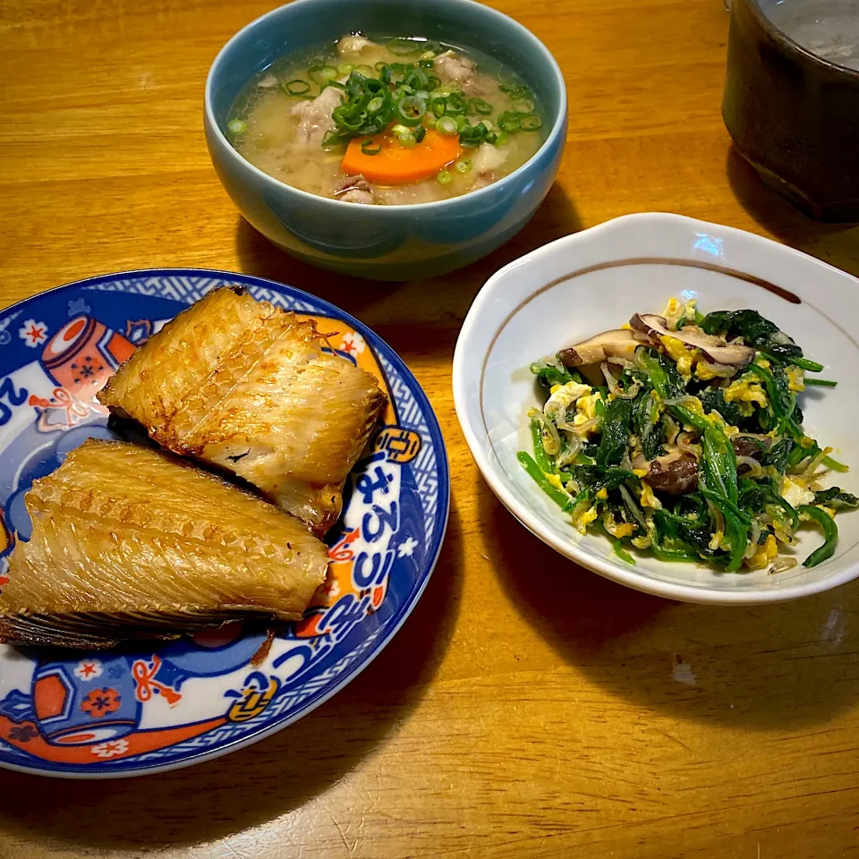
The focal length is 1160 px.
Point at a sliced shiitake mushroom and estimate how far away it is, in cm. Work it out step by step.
Pixel: (694, 339)
Endpoints: (631, 318), (752, 360)
Size in pixels = √((752 − 631)² + (360 − 318)²) = 128 px
True size ≈ 4.2 cm
Depth = focal length × true size ÷ size in pixels = 1160 × 4.2 ÷ 128 = 38.1 cm
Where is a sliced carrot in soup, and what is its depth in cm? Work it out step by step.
Pixel: (402, 158)
Endpoints: (340, 165), (462, 150)
Size in pixels = √((462 − 340)² + (165 − 150)²) = 123 px
True size ≈ 4.4 cm
Depth = focal length × true size ÷ size in pixels = 1160 × 4.4 ÷ 123 = 41.5 cm
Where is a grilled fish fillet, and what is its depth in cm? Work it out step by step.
Pixel: (251, 399)
Endpoints: (144, 345), (359, 453)
Size in pixels = √((359 − 144)² + (453 − 345)²) = 241 px
True size ≈ 7.4 cm
Depth = focal length × true size ÷ size in pixels = 1160 × 7.4 ÷ 241 = 35.6 cm
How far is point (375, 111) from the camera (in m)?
0.415
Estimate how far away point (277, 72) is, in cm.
44.0
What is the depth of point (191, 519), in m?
0.337
